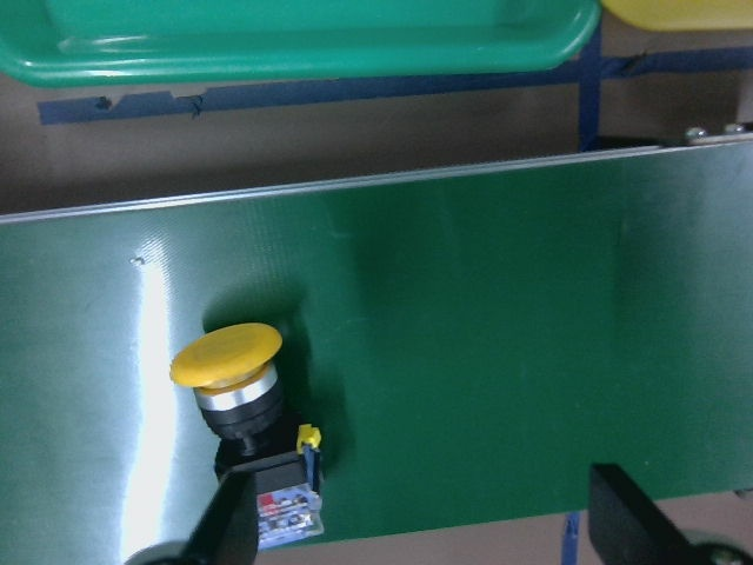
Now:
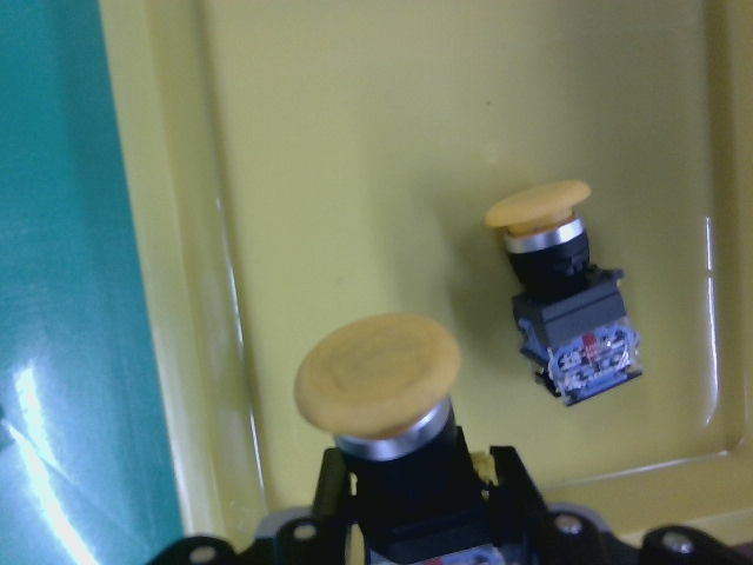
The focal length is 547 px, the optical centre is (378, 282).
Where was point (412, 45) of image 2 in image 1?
out of view
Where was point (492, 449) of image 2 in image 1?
on the gripper
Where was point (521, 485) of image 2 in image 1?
on the gripper
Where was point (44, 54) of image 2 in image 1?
out of view
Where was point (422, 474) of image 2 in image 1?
out of view
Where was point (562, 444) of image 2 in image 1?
out of view
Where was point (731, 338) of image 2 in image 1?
out of view
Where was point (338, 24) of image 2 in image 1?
out of view
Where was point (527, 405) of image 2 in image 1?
out of view
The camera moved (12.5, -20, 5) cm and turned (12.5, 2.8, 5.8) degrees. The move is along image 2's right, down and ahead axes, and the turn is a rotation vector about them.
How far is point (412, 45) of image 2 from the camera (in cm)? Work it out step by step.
In image 1: out of view, so can't triangulate
Estimated depth ≈ 20.5 cm
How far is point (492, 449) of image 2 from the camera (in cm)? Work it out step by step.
In image 1: it moves with the camera, so can't triangulate
Estimated depth ≈ 15.5 cm
